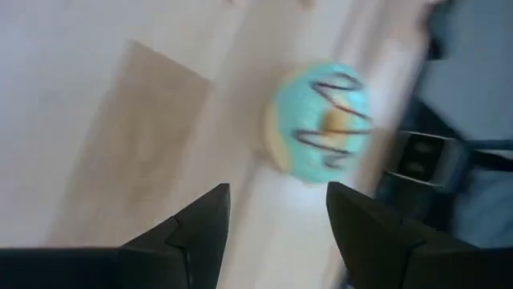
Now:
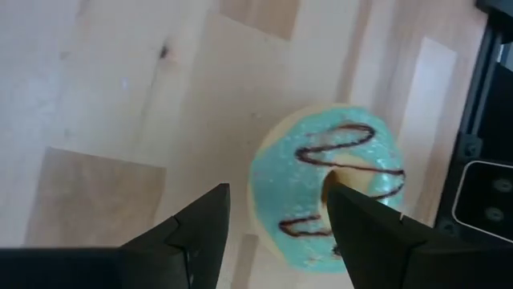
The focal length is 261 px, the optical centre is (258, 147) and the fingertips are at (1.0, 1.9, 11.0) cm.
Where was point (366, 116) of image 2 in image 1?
[354, 72]
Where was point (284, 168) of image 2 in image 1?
[304, 92]
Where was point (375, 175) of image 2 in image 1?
[353, 115]
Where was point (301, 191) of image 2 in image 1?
[311, 112]
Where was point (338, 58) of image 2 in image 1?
[335, 34]
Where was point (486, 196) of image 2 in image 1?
[411, 154]
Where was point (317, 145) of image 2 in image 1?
[325, 81]
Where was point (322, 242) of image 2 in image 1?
[319, 153]
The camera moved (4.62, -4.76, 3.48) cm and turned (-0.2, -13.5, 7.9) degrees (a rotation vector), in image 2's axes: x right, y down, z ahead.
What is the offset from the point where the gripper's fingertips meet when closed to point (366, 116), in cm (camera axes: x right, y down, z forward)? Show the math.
Match in image 1: (354, 72)
Lens distortion: small
Corrected for the turn = (354, 72) rotated by (0.2, 13.5, -7.9) degrees = (418, 43)
Shift in y = 43 - 116 = -73 px
Pixels from centre = 43 - 147 = -104 px
Depth = (focal length × move down - pixels from centre × move ahead) / shift = (261 × (-4.76) - (-104) × 3.48) / (-73) = (-1242.36 - (-361.92)) / (-73) = -880.44 / (-73) = 12.1 cm
Right of the camera = (x - centre x) × depth / focal length = (366 - 258) × 12.1 / 261 = 5.0 cm
Down from the camera = (y - centre y) × depth / focal length = (116 - 147) × 12.1 / 261 = -1.4 cm
From the fingertips = (right, down, depth) - fingertips = (5.0, -1.4, 12.1) - (1.0, 1.9, 11.0) = (4.0, -3.3, 1.1) cm
Between the fingers? no
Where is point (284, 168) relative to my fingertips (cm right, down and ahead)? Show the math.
Match in image 1: (304, 92)
Lens distortion: small
Corrected for the turn = (304, 92) rotated by (0.2, 13.5, -7.9) degrees = (362, 77)
Shift in y = 77 - 168 = -91 px
Pixels from centre = 77 - 147 = -70 px
Depth = (focal length × move down - pixels from centre × move ahead) / shift = (261 × (-4.76) - (-70) × 3.48) / (-91) = (-1242.36 - (-243.6)) / (-91) = -998.76 / (-91) = 11.0 cm
Right of the camera = (x - centre x) × depth / focal length = (284 - 258) × 11.0 / 261 = 1.1 cm
Down from the camera = (y - centre y) × depth / focal length = (168 - 147) × 11.0 / 261 = 0.9 cm
From the fingertips = (right, down, depth) - fingertips = (1.1, 0.9, 11.0) - (1.0, 1.9, 11.0) = (0.1, -1.0, 0.0) cm
Between the fingers? yes
